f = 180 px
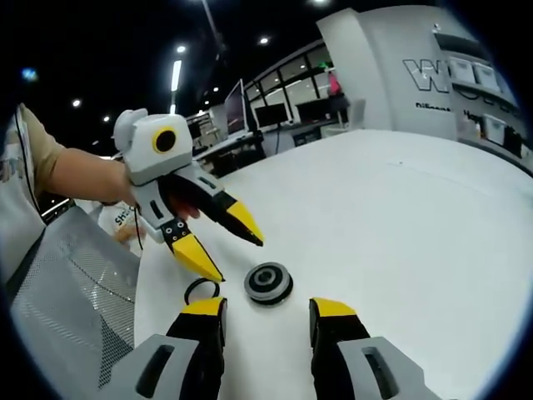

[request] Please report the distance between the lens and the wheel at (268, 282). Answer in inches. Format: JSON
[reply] {"value_in": 5.6}
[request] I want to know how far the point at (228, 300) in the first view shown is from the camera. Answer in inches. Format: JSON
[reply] {"value_in": 6.2}
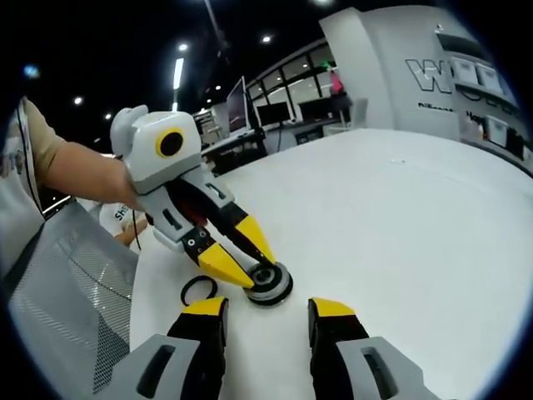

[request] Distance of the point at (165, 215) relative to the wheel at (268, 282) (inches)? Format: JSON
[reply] {"value_in": 4.1}
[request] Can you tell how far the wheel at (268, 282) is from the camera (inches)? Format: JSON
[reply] {"value_in": 5.3}
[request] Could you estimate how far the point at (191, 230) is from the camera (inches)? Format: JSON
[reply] {"value_in": 5.2}
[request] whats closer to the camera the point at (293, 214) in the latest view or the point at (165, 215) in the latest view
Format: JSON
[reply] {"value": "point at (165, 215) in the latest view"}
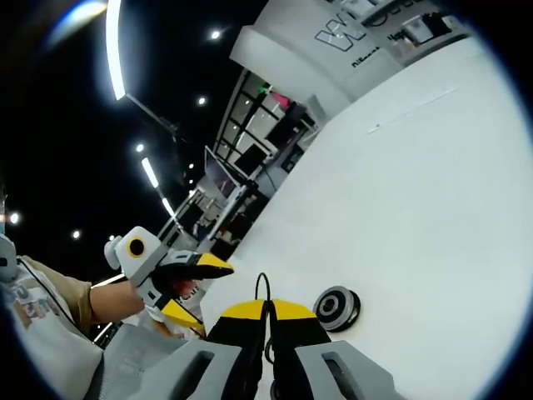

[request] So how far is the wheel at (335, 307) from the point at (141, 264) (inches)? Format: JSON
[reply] {"value_in": 9.2}
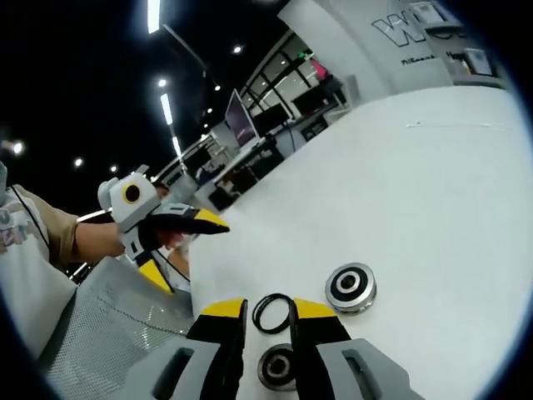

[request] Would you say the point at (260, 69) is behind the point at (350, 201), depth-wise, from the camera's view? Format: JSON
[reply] {"value": true}
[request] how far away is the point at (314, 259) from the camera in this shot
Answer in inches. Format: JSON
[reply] {"value_in": 7.5}
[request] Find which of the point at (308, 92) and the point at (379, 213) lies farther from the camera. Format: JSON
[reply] {"value": "point at (308, 92)"}
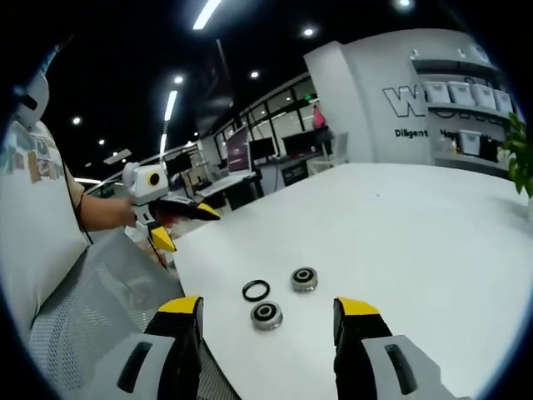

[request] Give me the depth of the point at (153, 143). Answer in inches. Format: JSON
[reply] {"value_in": 140.9}
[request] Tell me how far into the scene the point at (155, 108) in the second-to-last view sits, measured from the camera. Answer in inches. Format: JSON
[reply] {"value_in": 86.0}
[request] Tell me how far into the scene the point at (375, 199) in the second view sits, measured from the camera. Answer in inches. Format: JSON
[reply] {"value_in": 9.0}
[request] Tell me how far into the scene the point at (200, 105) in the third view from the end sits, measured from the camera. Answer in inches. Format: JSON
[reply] {"value_in": 102.7}
